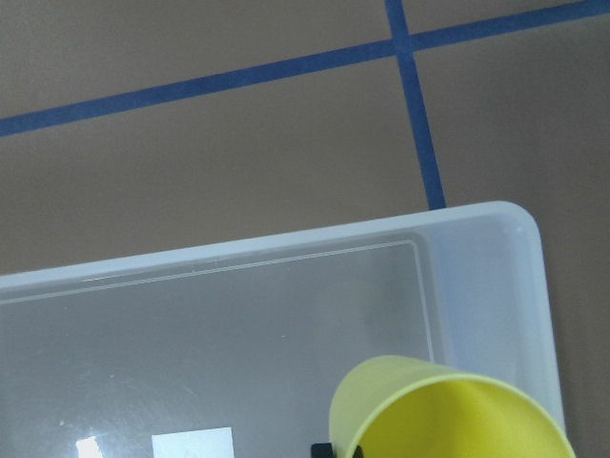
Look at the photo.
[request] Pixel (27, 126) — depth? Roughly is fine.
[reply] 25 cm.
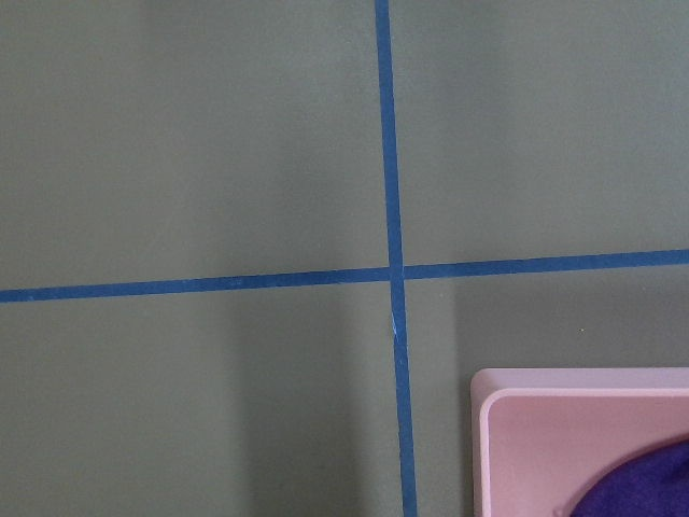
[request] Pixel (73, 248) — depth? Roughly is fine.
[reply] 39 cm.
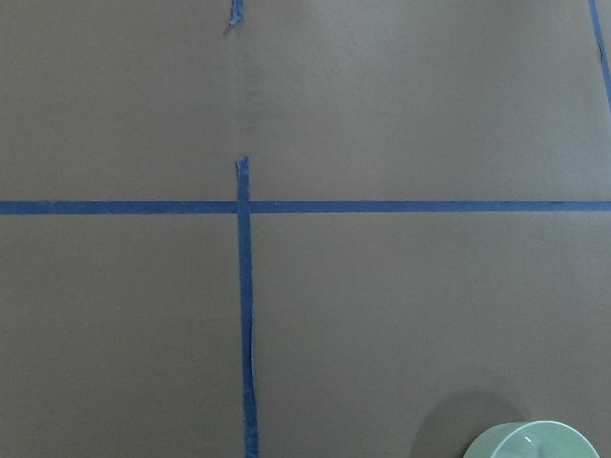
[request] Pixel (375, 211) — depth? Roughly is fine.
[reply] 39 cm.
